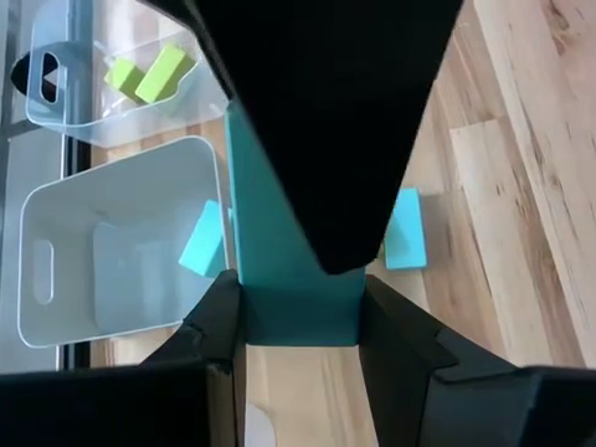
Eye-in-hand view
Depth estimate for the point at 589,94, please. No need to be exact. Write numbers in words.

three hundred six millimetres

From this vantage point, how far off is the point at 563,314? No need to be exact. Write numbers in words.

two hundred seventy-nine millimetres

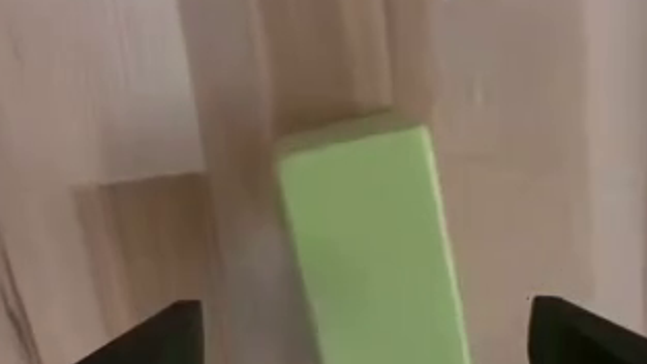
Depth estimate for the point at 288,298, please. No need to be exact. Write numbers in words.

one hundred sixty-two millimetres

From this vantage point, how far off is the point at 106,282? No need to be exact. Write numbers in words.

one hundred fifty-nine millimetres

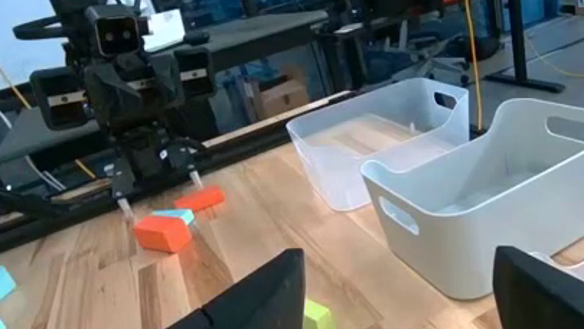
Depth estimate for the point at 392,87, please. No need to be exact. Write numbers in words.

six hundred sixty-seven millimetres

From this vantage point, how far off is the point at 293,20? No need to be exact. Write numbers in words.

one thousand two hundred sixty-two millimetres

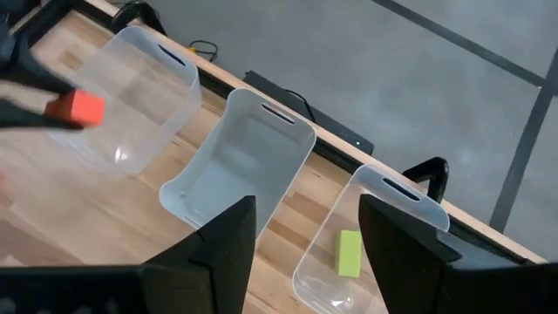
Depth estimate for the point at 472,272, please. No need to be exact. Write numbers in words.

fifty millimetres

From this vantage point, how far off is the point at 77,73? No need to be exact. Write numbers in words.

four hundred eighty-two millimetres

